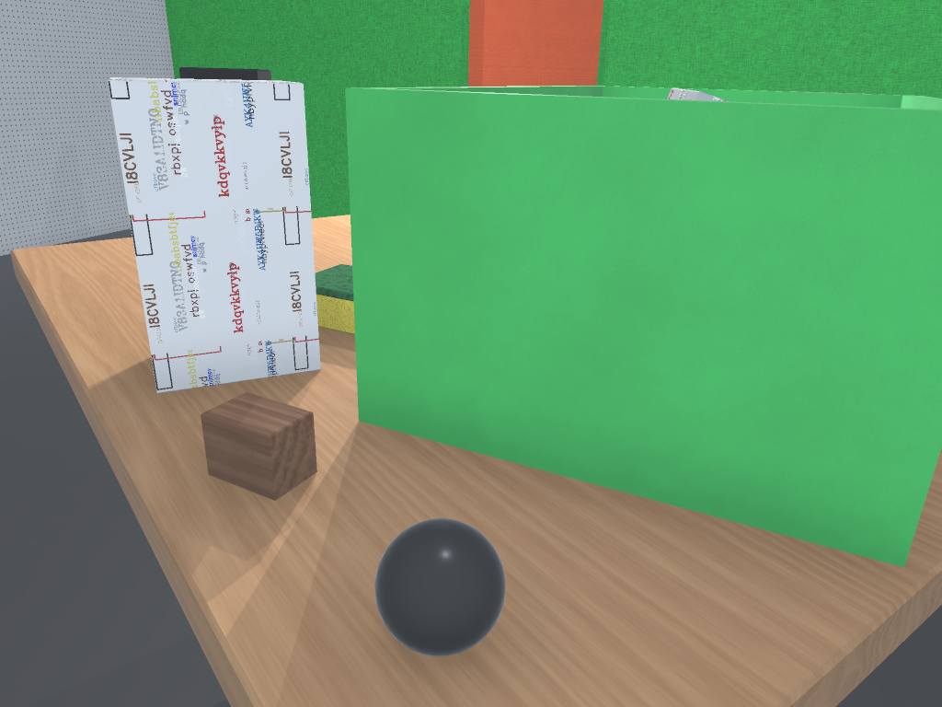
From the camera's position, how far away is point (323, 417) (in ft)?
1.260

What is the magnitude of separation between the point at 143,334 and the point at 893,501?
18.14 inches

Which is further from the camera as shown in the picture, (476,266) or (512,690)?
(476,266)

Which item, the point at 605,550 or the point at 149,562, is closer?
the point at 605,550

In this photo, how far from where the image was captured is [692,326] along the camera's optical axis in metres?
0.283

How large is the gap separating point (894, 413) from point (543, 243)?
5.91 inches

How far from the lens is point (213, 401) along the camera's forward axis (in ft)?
1.308

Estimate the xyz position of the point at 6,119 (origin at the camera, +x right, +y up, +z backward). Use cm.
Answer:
(-201.3, 101.5, -302.5)

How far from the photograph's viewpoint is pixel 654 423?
0.304 metres

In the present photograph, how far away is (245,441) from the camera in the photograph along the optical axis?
0.305 metres

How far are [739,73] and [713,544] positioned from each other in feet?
8.949

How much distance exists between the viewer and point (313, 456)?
1.067 ft

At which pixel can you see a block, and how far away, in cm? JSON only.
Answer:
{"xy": [259, 445], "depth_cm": 30.0}

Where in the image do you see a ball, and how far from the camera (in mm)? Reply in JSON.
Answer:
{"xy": [440, 587], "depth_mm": 209}

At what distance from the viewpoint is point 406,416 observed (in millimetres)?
365

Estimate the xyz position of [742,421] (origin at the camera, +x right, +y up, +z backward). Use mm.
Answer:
(112, -28, -286)

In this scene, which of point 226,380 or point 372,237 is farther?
point 226,380

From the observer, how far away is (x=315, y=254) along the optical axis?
2.367ft
